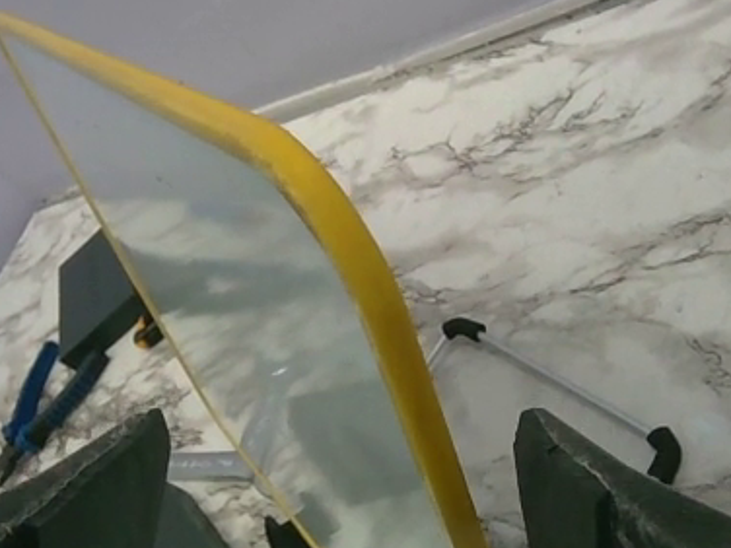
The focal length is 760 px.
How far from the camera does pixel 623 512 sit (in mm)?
89

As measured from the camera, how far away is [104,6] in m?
0.739

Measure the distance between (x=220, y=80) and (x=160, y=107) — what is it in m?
0.664

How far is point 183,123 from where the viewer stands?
14.1 centimetres

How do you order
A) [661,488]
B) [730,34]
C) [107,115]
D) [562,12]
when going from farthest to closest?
[562,12]
[730,34]
[107,115]
[661,488]

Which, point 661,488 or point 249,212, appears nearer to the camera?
point 661,488

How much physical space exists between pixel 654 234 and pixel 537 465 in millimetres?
311

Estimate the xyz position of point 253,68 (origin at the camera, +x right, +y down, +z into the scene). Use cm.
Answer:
(-10.9, -19.9, 75.9)

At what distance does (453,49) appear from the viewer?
62.9cm

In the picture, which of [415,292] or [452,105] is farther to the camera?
[452,105]

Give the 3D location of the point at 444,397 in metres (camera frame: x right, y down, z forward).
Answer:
(0.045, 0.070, 0.430)

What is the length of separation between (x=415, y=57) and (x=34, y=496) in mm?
606

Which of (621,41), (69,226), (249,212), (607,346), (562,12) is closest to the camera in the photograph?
(249,212)

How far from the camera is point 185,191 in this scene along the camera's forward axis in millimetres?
183

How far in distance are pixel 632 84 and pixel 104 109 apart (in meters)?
0.363

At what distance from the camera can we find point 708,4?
1.580 ft

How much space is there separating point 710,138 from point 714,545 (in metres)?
0.388

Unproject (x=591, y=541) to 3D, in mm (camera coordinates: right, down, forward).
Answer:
(28, 33, 93)

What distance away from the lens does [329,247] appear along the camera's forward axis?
0.105 meters

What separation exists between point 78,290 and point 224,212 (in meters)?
0.646

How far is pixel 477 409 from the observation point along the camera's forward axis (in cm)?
41.0

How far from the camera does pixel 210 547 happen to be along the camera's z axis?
439 mm

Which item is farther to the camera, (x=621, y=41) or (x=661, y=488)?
(x=621, y=41)
